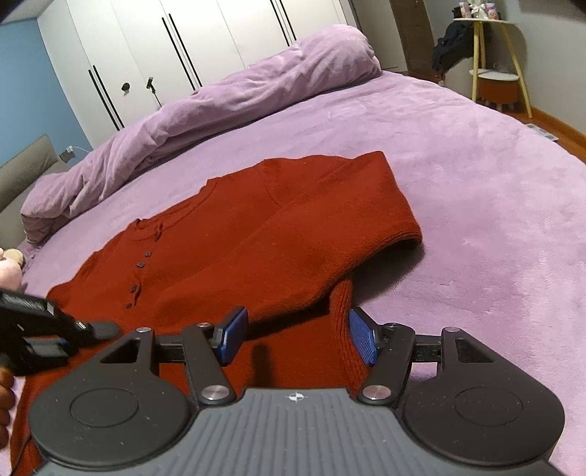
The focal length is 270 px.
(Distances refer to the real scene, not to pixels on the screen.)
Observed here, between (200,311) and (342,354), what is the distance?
0.104 m

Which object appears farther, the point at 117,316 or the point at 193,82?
the point at 193,82

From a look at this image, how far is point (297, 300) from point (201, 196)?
30.0cm

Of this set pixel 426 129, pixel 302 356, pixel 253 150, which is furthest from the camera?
pixel 253 150

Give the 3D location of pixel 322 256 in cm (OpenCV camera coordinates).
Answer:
(1.6, 0.5, 16.1)

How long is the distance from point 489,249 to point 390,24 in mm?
3869

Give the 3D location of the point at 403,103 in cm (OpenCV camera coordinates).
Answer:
(19.9, -27.0, 42.9)

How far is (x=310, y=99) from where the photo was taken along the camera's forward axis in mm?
676

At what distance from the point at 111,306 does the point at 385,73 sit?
3.087ft

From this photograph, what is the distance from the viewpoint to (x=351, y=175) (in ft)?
0.707

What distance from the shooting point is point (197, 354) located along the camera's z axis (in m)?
0.075

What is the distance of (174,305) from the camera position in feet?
0.611

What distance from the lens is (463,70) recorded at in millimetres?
1386

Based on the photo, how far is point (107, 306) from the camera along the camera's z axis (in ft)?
0.889

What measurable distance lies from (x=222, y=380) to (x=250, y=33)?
2176 millimetres

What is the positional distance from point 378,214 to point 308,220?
48mm

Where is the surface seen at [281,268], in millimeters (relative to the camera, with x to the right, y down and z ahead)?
(-9, 13, 175)

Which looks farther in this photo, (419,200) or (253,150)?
(253,150)

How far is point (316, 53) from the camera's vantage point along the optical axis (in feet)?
2.132

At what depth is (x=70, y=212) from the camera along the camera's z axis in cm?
81.8

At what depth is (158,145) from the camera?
753mm

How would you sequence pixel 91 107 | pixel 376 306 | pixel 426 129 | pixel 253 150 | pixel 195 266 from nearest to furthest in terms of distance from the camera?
pixel 376 306, pixel 195 266, pixel 426 129, pixel 253 150, pixel 91 107

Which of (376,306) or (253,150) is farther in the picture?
(253,150)
